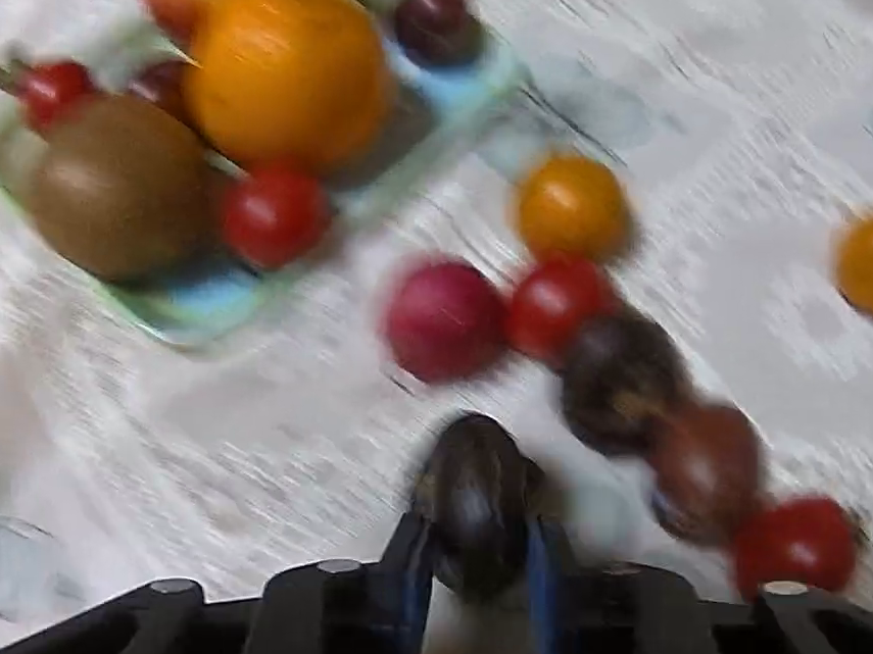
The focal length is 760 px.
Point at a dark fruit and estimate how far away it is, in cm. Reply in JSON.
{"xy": [624, 383], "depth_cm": 20.7}
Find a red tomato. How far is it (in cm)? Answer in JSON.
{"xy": [278, 212], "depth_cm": 22.1}
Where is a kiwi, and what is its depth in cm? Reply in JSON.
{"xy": [125, 189], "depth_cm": 20.2}
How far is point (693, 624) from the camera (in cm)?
8.8
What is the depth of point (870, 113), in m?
0.31
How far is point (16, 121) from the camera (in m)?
0.25
